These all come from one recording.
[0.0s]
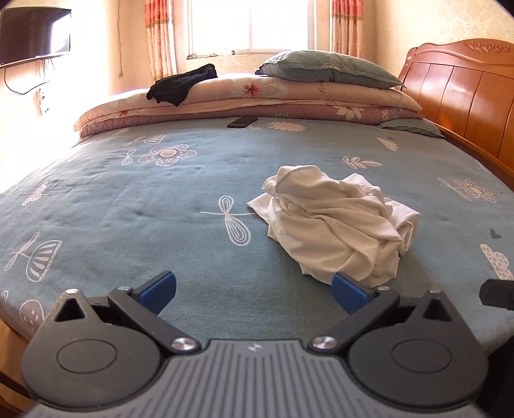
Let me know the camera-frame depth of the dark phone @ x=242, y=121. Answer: Roughly 95.8 centimetres
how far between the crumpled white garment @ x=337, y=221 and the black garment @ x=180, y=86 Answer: Roughly 97.5 centimetres
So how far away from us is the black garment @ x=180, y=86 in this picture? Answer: Roughly 91.9 centimetres
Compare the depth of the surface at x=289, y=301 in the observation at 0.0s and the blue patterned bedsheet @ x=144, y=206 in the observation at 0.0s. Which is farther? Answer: The blue patterned bedsheet @ x=144, y=206 in the observation at 0.0s
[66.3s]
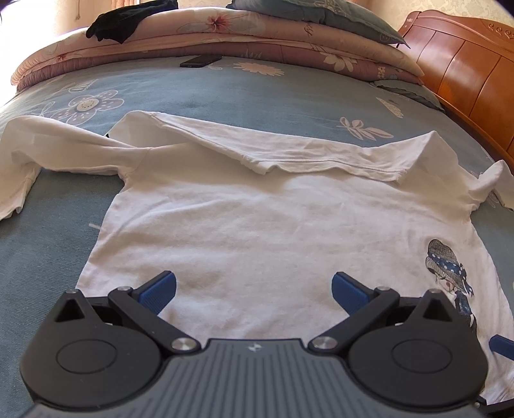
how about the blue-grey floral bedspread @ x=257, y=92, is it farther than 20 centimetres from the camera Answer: Yes
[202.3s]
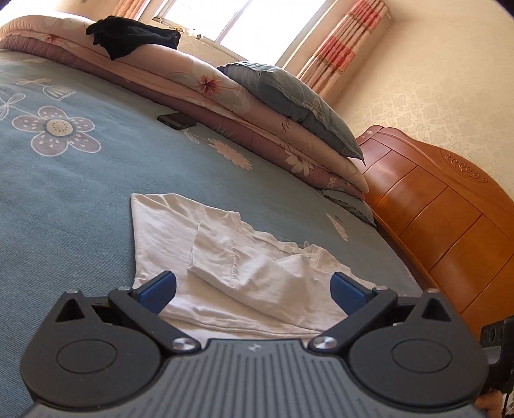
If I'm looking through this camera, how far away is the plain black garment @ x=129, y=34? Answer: Roughly 49.4 centimetres
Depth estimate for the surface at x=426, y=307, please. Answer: Roughly 6.6 centimetres
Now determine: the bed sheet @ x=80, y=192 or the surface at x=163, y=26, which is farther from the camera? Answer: The surface at x=163, y=26
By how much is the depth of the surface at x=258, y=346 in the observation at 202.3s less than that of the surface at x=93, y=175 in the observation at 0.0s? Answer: 51.2 centimetres
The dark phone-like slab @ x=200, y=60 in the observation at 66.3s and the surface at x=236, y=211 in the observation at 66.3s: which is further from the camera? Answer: The dark phone-like slab @ x=200, y=60 in the observation at 66.3s
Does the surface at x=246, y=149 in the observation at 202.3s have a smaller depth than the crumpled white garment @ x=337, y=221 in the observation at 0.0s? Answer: No
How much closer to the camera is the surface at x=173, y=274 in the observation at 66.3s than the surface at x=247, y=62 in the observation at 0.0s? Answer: 207.1 centimetres
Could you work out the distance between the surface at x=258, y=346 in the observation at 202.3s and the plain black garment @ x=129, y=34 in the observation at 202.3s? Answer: Roughly 82.7 centimetres
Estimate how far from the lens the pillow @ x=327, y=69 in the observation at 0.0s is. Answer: Roughly 89.6 centimetres
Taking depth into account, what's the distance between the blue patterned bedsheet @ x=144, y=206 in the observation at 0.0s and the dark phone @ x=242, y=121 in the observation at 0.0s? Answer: Roughly 67.4 centimetres
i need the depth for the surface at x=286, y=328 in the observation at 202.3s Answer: Roughly 25.3 centimetres
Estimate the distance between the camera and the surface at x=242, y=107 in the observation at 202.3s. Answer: Roughly 78.4 centimetres
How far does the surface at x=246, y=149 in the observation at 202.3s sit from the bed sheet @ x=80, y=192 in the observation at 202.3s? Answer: Roughly 68.6 centimetres
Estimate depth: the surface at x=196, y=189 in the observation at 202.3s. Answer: Roughly 38.4 centimetres
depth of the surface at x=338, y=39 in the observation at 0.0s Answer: Roughly 184.3 centimetres
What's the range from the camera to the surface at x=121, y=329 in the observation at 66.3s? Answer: Roughly 6.1 centimetres
